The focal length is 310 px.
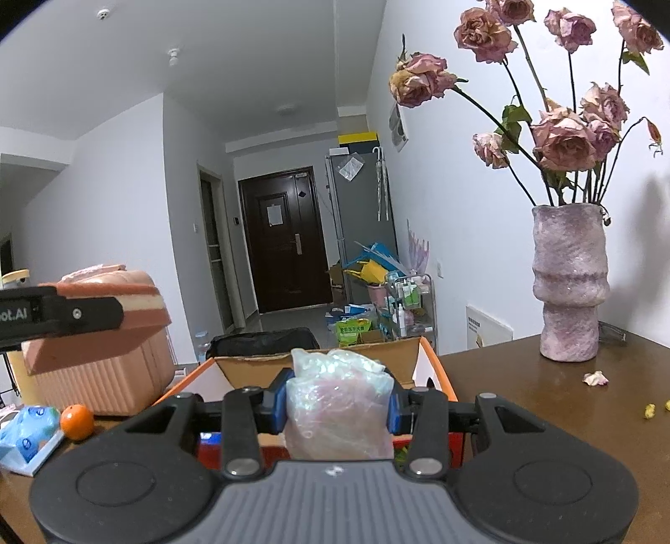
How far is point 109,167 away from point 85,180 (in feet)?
1.179

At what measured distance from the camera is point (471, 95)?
34.63 inches

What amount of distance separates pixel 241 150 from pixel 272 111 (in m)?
1.078

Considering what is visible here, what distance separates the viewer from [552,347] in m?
0.403

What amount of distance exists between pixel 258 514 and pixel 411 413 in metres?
0.064

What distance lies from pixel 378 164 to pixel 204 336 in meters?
2.381

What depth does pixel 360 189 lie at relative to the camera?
9.279 ft

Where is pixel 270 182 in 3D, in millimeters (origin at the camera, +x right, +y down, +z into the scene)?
(-1003, -1837, 4465)

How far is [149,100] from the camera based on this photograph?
2.149m

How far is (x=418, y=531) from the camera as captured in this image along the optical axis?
0.039m

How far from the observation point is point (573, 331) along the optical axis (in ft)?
1.217

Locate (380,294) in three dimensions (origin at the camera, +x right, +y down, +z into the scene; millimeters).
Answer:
(364, -60, 2537)

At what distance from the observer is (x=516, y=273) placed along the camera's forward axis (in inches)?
36.29

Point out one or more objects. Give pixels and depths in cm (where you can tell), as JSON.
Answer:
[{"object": "brown table", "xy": [545, 402], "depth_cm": 31.2}, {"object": "blue tissue pack", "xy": [29, 430]}, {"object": "open cardboard box", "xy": [261, 371], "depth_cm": 46.5}]

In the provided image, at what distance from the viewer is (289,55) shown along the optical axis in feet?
6.956

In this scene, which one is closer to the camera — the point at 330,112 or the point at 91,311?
the point at 91,311

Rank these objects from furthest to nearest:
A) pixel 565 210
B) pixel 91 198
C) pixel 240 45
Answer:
pixel 91 198 > pixel 240 45 > pixel 565 210
